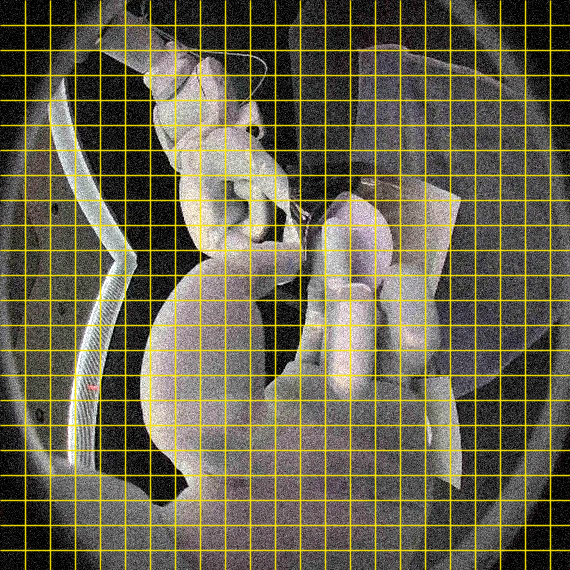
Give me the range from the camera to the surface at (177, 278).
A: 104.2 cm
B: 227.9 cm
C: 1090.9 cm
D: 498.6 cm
A
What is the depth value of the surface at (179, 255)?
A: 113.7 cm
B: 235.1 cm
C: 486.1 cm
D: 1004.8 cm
A
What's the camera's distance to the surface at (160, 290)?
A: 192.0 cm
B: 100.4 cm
B
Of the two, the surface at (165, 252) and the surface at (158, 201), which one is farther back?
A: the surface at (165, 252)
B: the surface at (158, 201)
A
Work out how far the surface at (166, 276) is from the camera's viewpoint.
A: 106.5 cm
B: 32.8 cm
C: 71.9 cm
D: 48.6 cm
A
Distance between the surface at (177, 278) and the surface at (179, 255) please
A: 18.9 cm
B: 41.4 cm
A
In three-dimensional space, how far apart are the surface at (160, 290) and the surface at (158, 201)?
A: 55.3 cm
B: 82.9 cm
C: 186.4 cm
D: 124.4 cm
A
